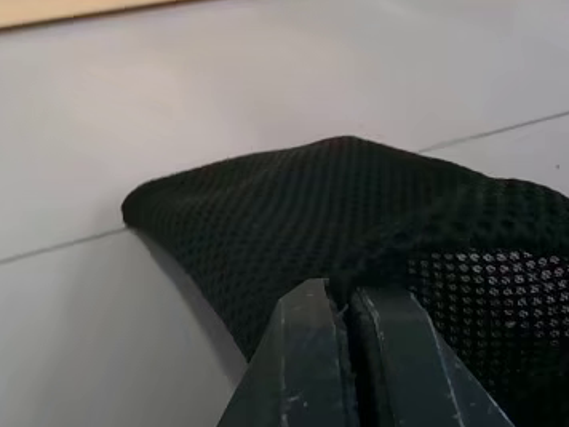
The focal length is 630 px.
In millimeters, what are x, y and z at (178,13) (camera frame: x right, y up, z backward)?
(-53, 100, -322)

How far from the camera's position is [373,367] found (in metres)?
0.069

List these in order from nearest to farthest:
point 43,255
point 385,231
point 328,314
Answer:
point 328,314, point 385,231, point 43,255

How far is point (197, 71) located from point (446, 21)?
0.476 feet

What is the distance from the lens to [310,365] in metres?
0.067

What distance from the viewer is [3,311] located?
177 millimetres

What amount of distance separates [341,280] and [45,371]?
0.107 metres

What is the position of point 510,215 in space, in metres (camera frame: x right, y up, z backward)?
(0.037, 0.000, -0.103)

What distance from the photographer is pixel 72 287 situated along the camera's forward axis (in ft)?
0.612

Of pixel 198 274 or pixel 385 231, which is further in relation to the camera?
pixel 198 274

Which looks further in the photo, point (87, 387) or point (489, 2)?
point (489, 2)

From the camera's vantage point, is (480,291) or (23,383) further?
(23,383)

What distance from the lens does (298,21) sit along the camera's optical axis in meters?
0.328

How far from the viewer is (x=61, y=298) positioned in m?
0.183

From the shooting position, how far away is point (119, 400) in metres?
0.159

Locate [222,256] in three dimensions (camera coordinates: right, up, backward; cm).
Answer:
(-1.6, -1.1, -16.3)

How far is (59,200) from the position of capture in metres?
0.214

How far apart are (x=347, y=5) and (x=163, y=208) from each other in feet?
0.657

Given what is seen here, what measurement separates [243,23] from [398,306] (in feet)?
0.873

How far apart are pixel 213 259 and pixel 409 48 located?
19.7 cm

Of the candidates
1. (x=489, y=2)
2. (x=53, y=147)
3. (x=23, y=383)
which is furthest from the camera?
(x=489, y=2)

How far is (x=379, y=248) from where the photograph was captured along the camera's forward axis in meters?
0.095

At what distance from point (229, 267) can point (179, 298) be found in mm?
37
